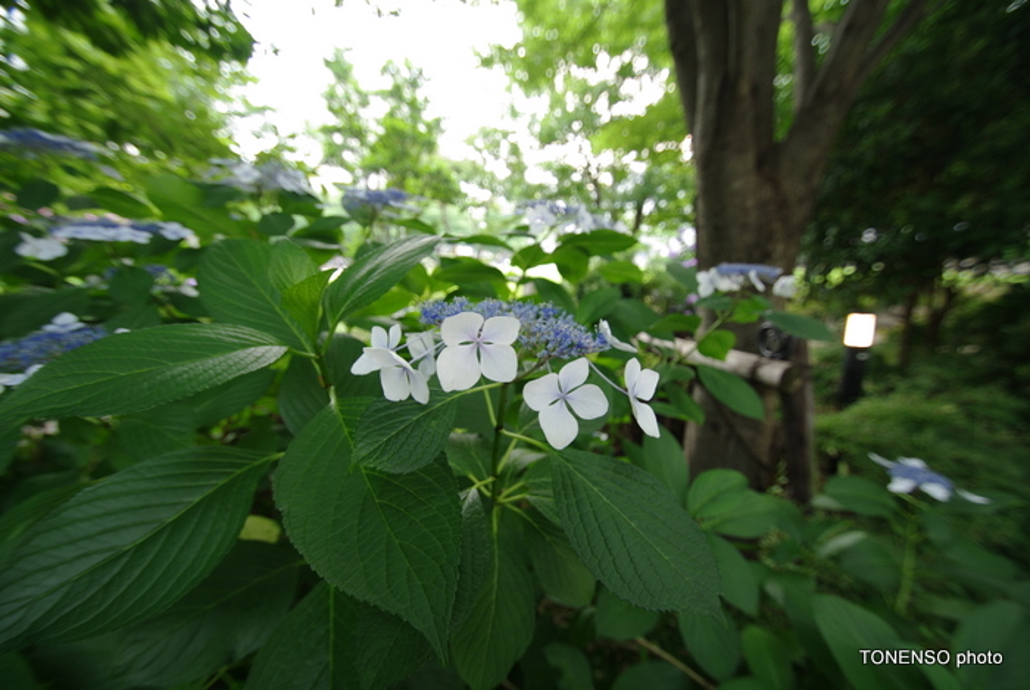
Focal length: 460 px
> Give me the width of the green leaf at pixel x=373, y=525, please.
8.2 centimetres
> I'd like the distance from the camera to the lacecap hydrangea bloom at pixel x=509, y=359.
23.1 centimetres
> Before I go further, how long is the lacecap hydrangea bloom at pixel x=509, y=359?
15.0 centimetres
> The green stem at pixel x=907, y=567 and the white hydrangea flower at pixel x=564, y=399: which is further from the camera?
the green stem
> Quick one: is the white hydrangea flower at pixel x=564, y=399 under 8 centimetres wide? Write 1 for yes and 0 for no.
1
